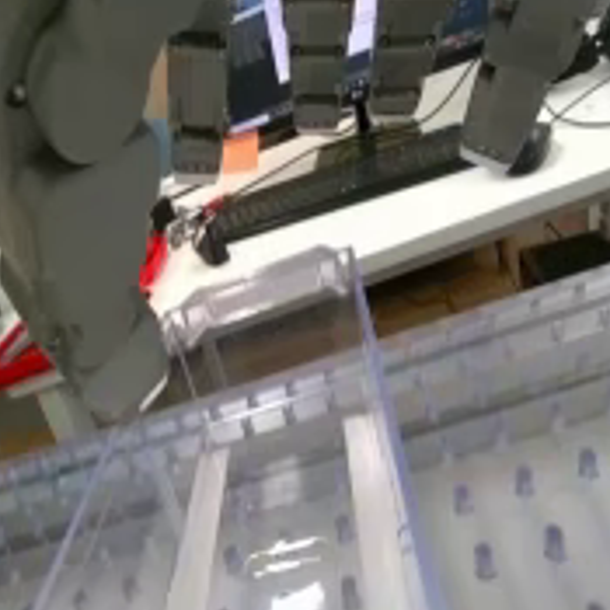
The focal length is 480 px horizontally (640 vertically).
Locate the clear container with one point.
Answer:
(270, 298)

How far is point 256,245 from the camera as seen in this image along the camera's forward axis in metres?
0.713

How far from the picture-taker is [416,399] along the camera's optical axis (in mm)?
260

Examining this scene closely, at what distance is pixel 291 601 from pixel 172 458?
0.358ft

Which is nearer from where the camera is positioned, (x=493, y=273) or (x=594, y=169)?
(x=594, y=169)

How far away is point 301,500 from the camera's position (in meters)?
0.254

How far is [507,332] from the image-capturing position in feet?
0.903

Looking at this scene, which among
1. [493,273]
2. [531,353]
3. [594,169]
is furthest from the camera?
[493,273]

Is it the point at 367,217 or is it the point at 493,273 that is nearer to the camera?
the point at 367,217

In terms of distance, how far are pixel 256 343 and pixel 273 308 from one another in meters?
0.022

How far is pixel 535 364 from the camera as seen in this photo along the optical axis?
9.97 inches

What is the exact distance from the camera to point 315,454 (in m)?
0.273

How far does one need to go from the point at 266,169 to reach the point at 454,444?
861 millimetres

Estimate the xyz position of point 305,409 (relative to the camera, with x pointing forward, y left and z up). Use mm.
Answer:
(275, 0, -45)

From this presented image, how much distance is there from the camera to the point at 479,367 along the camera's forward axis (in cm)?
26.0

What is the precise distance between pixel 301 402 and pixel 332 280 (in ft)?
0.195

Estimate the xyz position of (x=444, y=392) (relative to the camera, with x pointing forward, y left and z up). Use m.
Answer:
(0.259, -0.074, -0.035)

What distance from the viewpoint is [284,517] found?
249mm
